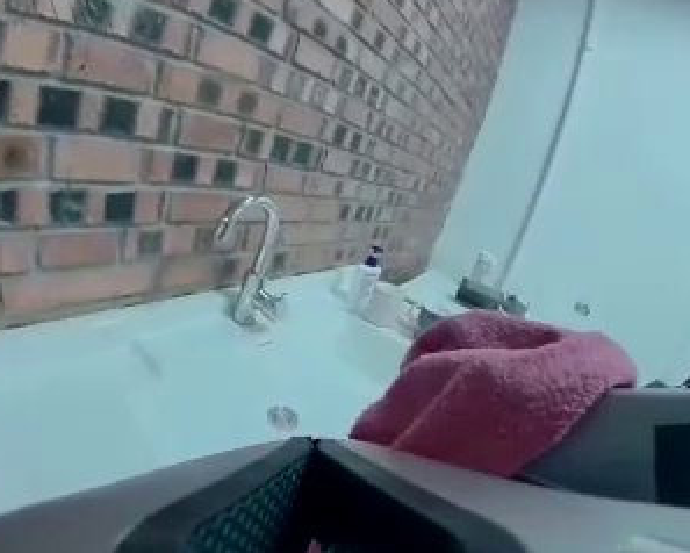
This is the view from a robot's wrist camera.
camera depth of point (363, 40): 66 centimetres
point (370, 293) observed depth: 89 centimetres
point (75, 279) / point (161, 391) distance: 20 centimetres
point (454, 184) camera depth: 160 centimetres
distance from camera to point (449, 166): 144 centimetres
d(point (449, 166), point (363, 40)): 87 centimetres
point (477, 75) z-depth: 128 centimetres
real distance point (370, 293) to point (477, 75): 105 centimetres
